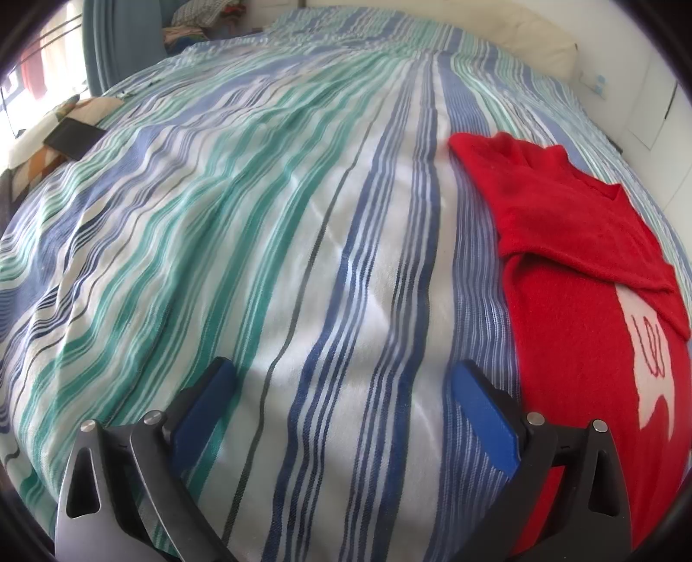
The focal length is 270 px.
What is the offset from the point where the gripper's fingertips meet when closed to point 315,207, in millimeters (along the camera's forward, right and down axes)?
(4, -14, -76)

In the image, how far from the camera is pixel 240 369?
92 millimetres

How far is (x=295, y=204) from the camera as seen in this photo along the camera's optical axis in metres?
0.14

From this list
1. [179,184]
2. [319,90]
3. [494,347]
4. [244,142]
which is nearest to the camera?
[494,347]

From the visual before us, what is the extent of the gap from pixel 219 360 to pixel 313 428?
1.64 inches

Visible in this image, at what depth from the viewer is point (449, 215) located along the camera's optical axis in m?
0.14

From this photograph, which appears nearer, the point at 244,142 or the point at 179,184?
the point at 179,184

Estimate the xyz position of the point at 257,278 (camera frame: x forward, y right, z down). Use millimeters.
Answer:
(111, -36, -4)

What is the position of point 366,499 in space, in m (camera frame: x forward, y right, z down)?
(0.069, 0.008, 0.071)

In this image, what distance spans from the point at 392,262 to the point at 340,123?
144 mm

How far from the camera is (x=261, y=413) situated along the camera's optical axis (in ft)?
0.28

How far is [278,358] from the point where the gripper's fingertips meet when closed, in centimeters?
4.3

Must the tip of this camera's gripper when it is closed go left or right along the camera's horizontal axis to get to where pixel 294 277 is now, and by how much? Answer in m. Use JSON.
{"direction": "left", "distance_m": 0.020}

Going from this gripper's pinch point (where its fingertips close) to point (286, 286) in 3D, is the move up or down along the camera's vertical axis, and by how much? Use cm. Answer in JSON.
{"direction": "up", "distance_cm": 3.5}

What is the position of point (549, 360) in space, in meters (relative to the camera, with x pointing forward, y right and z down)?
(0.096, 0.099, 0.035)

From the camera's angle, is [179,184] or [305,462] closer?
[305,462]

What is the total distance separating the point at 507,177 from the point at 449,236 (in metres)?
0.10

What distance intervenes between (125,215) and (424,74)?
0.50 meters

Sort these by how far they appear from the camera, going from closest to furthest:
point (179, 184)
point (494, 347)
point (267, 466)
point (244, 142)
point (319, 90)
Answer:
point (267, 466) → point (494, 347) → point (179, 184) → point (244, 142) → point (319, 90)

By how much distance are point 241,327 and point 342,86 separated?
0.30 meters

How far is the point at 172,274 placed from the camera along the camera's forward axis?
0.11 meters

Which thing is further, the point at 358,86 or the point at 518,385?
the point at 358,86

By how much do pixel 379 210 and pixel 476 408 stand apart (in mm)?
105

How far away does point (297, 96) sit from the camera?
226 millimetres

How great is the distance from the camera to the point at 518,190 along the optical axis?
0.530 feet

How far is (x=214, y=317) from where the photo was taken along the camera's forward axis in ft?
0.33

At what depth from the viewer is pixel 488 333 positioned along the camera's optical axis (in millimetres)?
105
